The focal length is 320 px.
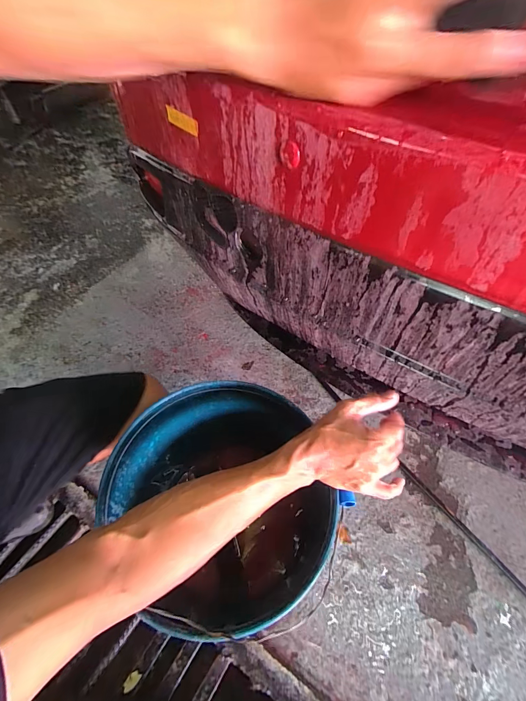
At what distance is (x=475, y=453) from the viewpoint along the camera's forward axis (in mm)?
449

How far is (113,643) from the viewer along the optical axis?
56.5 cm

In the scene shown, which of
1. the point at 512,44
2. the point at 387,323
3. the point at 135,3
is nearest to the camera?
the point at 512,44

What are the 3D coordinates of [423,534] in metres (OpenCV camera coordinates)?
(0.341, 0.391, 0.659)

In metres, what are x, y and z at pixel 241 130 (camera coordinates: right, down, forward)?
(-0.022, -0.229, 0.347)

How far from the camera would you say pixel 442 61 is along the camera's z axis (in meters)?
0.223

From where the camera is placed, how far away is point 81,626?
9.45 inches

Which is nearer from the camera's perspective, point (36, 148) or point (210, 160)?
point (210, 160)

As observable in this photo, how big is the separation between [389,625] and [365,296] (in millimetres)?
606

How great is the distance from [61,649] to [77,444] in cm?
36.4

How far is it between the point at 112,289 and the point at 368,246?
1008 millimetres

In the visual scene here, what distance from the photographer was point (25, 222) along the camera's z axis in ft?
4.603

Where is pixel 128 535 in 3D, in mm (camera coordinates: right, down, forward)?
(-126, 176, 299)

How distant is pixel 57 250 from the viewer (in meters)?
1.260

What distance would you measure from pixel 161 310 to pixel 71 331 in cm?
27.3

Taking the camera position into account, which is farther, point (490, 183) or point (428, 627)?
point (428, 627)

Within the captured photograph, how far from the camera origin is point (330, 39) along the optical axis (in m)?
0.236

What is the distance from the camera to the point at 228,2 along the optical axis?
246 millimetres

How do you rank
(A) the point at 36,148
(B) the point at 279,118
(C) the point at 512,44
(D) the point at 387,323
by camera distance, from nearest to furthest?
(C) the point at 512,44 < (B) the point at 279,118 < (D) the point at 387,323 < (A) the point at 36,148

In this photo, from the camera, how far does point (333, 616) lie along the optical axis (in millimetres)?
577

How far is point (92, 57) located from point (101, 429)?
1.656ft

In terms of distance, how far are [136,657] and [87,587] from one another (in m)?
0.488

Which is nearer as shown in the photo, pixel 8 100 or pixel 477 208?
pixel 477 208
